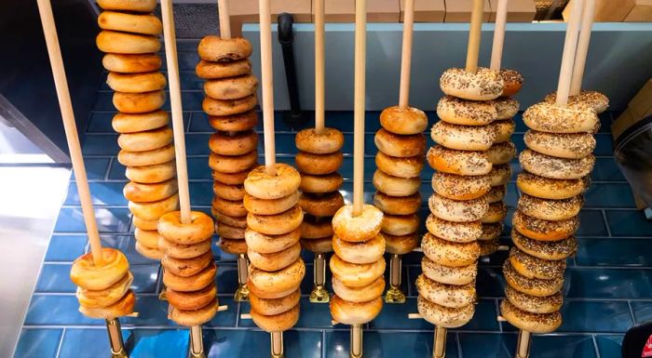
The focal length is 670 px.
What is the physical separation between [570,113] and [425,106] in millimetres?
699

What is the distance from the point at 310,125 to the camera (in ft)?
5.65

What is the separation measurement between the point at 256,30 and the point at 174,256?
0.62 metres

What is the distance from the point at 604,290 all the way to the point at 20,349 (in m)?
1.21

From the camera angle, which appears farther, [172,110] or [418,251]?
[418,251]

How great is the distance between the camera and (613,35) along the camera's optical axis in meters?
1.55

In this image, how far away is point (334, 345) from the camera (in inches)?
53.4

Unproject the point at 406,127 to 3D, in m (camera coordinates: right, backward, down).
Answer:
(0.14, -1.16, -0.09)

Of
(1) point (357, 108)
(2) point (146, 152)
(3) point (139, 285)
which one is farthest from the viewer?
(3) point (139, 285)

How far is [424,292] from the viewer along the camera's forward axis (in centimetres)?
122

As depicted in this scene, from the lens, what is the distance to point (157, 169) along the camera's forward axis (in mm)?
1232

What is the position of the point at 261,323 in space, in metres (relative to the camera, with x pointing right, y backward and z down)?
(-0.12, -1.24, 0.27)

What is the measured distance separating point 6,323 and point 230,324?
47 cm

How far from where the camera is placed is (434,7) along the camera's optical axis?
5.12 feet

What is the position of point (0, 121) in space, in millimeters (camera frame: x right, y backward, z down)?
(-712, -1472, -126)

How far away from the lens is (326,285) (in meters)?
1.45

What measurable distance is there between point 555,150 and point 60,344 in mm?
1025

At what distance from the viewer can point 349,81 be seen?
1657mm

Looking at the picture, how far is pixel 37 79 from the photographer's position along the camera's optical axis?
150 cm

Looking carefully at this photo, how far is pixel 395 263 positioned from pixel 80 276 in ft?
2.02

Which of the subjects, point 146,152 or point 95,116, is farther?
point 95,116

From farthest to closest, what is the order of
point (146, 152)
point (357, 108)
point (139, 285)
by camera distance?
point (139, 285) → point (146, 152) → point (357, 108)

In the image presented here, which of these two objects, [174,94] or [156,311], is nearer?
[174,94]
